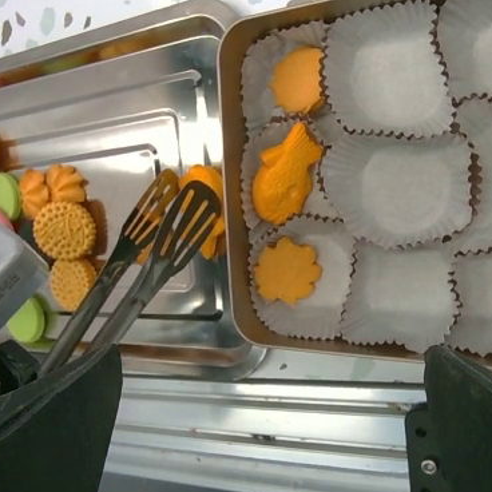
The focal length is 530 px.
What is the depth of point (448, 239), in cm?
28.6
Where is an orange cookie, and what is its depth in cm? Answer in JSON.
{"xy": [66, 230], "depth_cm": 41.6}
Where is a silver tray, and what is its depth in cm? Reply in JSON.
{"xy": [115, 100], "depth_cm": 39.7}
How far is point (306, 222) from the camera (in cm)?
32.6
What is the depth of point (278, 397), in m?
0.38
